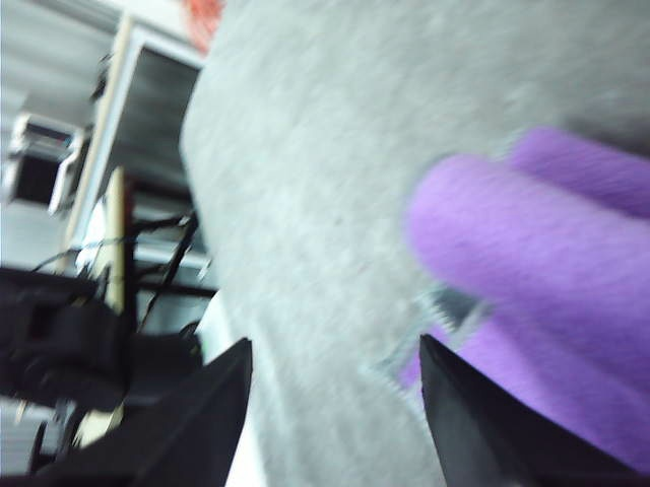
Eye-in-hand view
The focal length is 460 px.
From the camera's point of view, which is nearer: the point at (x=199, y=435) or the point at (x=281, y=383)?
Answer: point at (x=199, y=435)
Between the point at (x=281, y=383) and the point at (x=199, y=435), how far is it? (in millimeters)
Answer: 209
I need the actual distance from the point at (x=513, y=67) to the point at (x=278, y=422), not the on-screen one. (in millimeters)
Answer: 231
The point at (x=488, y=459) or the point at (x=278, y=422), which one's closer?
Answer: point at (x=488, y=459)
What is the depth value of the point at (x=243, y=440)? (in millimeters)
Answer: 315
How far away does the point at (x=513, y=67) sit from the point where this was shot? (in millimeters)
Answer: 187
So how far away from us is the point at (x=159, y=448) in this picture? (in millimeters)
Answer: 73
